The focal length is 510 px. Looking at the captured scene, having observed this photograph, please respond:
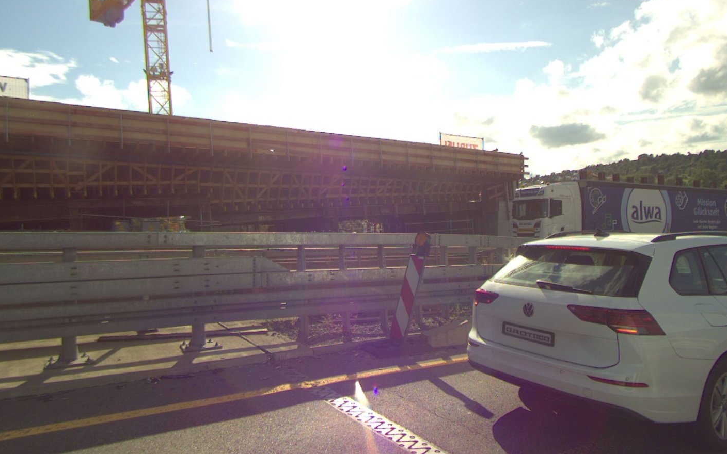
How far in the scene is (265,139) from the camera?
76.7ft

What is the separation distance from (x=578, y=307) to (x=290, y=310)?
382 centimetres

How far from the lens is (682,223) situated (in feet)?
99.2

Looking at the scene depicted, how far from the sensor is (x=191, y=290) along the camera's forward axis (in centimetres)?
575

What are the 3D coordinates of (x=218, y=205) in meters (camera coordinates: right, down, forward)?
(-7.18, -1.01, 24.92)

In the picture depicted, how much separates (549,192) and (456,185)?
319 inches

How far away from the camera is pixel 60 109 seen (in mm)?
18832

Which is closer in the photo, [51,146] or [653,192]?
[51,146]

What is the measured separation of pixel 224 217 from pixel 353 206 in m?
7.36

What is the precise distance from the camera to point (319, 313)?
7535mm

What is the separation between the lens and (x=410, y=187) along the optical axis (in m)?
31.1

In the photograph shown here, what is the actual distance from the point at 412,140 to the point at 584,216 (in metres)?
9.76

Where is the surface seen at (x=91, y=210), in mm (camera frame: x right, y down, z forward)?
(-11663, -666, 21473)

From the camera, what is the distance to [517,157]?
109 ft

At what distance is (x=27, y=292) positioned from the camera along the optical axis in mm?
4791

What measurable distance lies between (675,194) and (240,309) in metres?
31.1

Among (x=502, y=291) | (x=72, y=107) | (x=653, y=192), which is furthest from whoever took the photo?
(x=653, y=192)

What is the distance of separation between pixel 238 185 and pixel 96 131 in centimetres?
894

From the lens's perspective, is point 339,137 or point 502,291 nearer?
point 502,291

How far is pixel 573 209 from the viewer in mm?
26103

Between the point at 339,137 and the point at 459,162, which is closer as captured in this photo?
the point at 339,137

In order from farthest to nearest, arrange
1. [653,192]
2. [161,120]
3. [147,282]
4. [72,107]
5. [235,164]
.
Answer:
[653,192] > [235,164] > [161,120] > [72,107] > [147,282]

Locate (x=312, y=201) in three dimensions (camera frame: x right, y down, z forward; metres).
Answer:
(-2.85, -1.34, 28.13)
